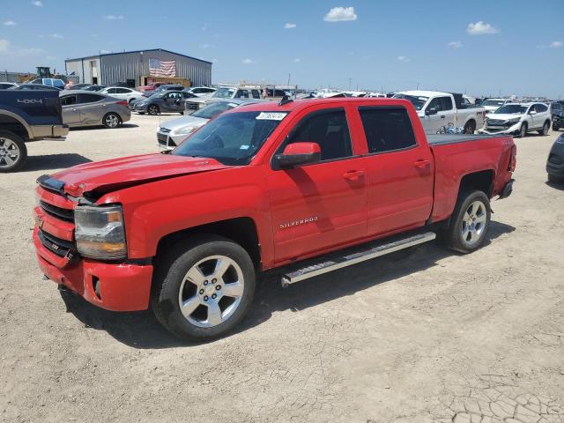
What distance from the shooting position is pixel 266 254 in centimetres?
368

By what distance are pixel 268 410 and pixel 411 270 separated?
2.78 meters

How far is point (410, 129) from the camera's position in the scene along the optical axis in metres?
4.79

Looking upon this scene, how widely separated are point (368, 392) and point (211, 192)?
175cm

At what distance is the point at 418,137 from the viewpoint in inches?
190

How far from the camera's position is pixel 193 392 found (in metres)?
2.93

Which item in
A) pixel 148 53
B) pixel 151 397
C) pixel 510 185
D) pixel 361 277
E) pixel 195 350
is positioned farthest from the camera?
pixel 148 53

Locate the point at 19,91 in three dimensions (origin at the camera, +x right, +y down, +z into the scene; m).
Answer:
(-5.68, -2.60, 9.76)

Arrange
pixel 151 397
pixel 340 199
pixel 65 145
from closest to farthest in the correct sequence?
pixel 151 397
pixel 340 199
pixel 65 145

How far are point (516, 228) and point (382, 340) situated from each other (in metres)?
4.29

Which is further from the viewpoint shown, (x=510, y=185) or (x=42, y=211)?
(x=510, y=185)

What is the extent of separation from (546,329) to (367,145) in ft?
7.22

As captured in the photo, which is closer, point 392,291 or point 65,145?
point 392,291

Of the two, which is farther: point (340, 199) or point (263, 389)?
point (340, 199)

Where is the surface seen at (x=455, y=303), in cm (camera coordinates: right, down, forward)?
(162, 86, 421)

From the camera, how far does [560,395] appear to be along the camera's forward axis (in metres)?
2.90

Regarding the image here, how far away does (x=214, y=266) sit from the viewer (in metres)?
3.50

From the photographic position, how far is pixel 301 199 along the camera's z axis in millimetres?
3770

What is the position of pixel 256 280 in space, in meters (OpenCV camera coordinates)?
(-0.22, 0.60, 3.89)

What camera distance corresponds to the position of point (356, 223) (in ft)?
13.9

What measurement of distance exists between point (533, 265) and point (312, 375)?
137 inches

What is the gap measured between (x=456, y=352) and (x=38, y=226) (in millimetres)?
3472

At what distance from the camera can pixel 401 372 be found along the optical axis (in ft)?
10.3
